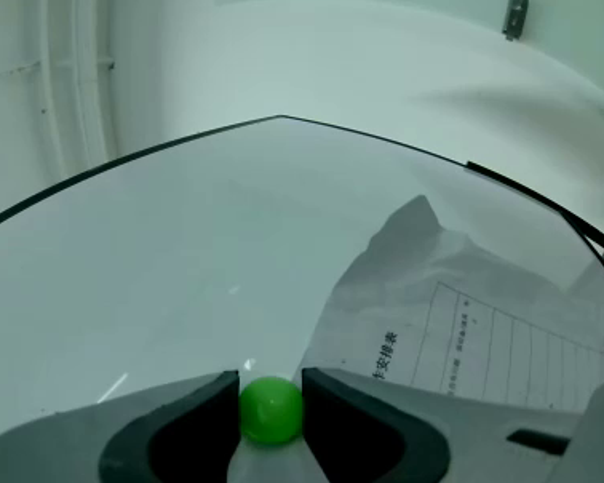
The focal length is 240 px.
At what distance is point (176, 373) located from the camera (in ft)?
0.297

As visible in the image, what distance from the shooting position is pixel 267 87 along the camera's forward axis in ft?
3.793

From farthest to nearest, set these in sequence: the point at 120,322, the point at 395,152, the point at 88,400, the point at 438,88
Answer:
the point at 438,88 > the point at 395,152 > the point at 120,322 > the point at 88,400

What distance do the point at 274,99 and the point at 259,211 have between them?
121.3cm

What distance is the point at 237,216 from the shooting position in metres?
0.203

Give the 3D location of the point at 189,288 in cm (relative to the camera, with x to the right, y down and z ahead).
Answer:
(-6.7, 2.8, 13.2)

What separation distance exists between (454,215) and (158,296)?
339 mm

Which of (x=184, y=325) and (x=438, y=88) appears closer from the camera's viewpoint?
(x=184, y=325)

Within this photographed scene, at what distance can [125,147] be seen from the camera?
5.705 ft

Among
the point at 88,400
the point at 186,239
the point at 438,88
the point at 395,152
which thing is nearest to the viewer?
the point at 88,400

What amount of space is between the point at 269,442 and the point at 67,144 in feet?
7.363

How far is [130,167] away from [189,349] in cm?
27.8

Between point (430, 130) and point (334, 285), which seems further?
point (430, 130)

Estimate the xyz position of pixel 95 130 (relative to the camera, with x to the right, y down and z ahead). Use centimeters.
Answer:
(-150.9, -87.0, 132.6)

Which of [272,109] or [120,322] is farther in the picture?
[272,109]

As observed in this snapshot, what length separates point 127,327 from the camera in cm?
10.1

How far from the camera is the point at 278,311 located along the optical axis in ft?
0.432

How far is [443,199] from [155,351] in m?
0.384

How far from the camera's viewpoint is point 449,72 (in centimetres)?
84.8

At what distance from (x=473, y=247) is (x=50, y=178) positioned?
8.136 feet

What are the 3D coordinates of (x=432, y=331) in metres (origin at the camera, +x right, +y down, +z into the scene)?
(0.080, 0.053, 0.134)

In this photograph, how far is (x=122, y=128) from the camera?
1654mm

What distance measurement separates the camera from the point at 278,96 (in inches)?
45.89
